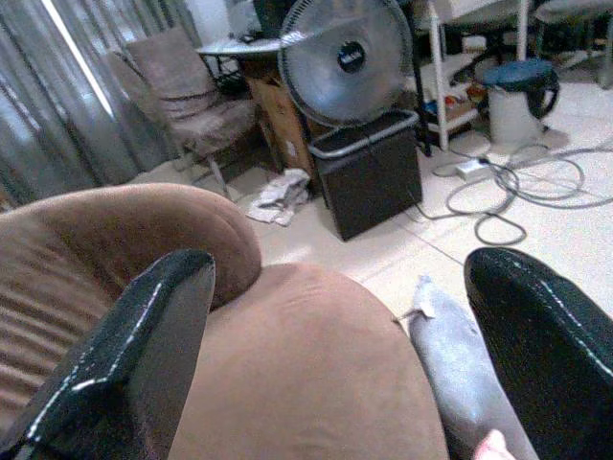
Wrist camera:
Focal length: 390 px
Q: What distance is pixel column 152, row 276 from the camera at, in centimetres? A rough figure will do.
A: Around 8 centimetres.
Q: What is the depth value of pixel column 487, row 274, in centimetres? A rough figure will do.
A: Around 9 centimetres.
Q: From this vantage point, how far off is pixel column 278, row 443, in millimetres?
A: Around 513 millimetres.
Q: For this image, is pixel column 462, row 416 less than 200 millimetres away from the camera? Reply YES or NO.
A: NO.
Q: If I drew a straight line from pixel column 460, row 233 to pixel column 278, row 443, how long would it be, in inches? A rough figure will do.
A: Around 41 inches.
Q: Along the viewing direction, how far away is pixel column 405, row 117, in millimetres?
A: Around 1474 millimetres.
